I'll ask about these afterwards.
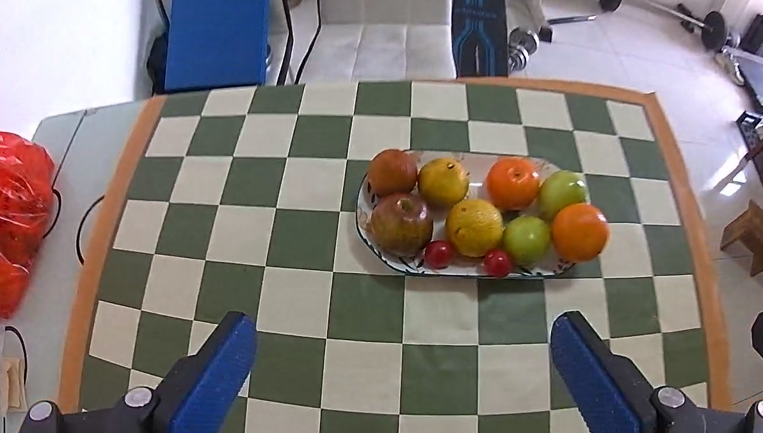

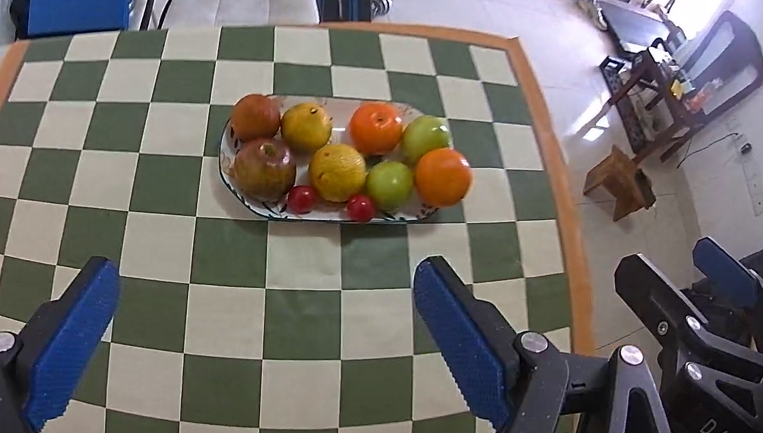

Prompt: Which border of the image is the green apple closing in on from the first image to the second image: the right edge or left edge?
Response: left edge

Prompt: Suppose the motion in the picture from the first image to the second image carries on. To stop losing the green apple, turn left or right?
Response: left

